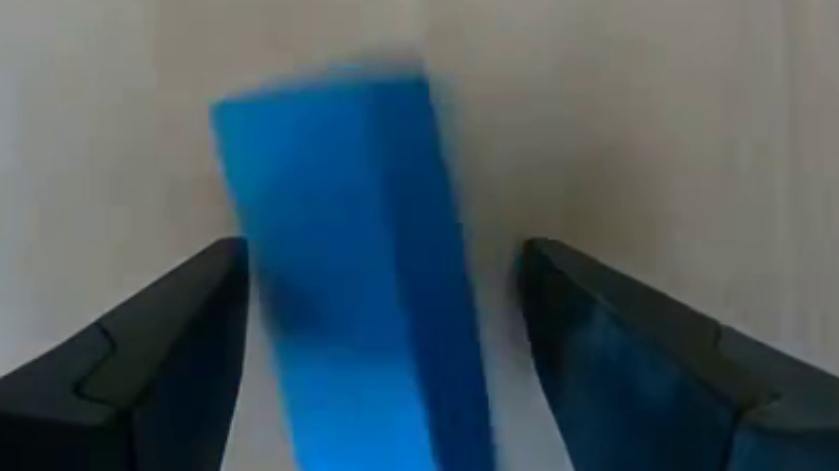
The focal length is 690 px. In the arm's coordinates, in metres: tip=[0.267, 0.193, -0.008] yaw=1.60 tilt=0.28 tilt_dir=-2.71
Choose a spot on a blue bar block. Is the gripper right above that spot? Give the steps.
Blue bar block: pixel (360, 298)
Spot straight below the gripper: (395, 272)
Error right in the picture ≈ -0.004 m
Error up in the picture ≈ 0.001 m
Picture right, in the arm's axes = (cos(yaw), sin(yaw)) = (cos(1.60), sin(1.60)) = (-0.029, 1.000)
Picture up, in the arm's axes = (-sin(yaw), cos(yaw)) = (-1.000, -0.029)
Move = error right × picture right + error up × picture up = -0.004 × (-0.029, 1.000) + 0.001 × (-1.000, -0.029) = (-0.001, -0.004) m
Goal = tip + move = (0.267, 0.193) + (-0.001, -0.004) = (0.266, 0.189) m
Distance to move = √((-0.001)² + (-0.004)²) = 0.004 m
Lined up (within 0.02 m)? 0.004 < 0.02, so yes
